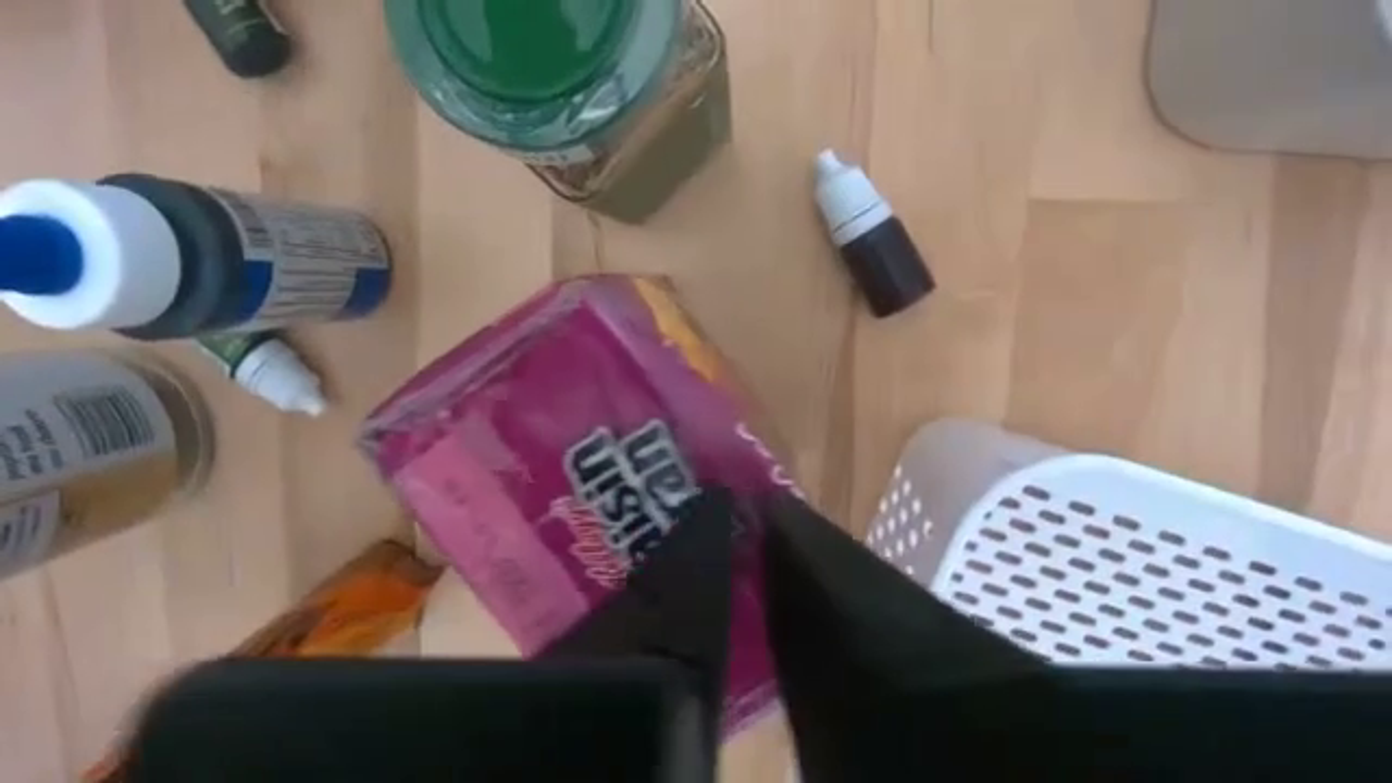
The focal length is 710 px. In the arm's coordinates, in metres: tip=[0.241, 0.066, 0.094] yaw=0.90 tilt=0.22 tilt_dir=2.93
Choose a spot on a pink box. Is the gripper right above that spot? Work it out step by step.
Pink box: at (570, 505)
Spot straight below the gripper: (760, 401)
Offset right in the picture ~ -0.025 m
Offset up in the picture ~ 0.006 m, after correcting for the viewing angle (in raw pixels, the point is below the landing spot)
Picture right, in the arm's axes = (cos(yaw), sin(yaw)) = (cos(0.90), sin(0.90)) = (0.622, 0.783)
Picture up, in the arm's axes = (-sin(yaw), cos(yaw)) = (-0.783, 0.622)
Move = offset right * picture right + offset up * picture up = -0.025 * (0.622, 0.783) + 0.006 * (-0.783, 0.622) = (-0.020, -0.016) m
Target = tip + move = (0.241, 0.066) + (-0.020, -0.016) = (0.221, 0.050) m
Length of the move = sqrt((-0.020)**2 + (-0.016)**2) = 0.026 m
Lined up (within 0.02 m)? 0.026 >= 0.02, so no
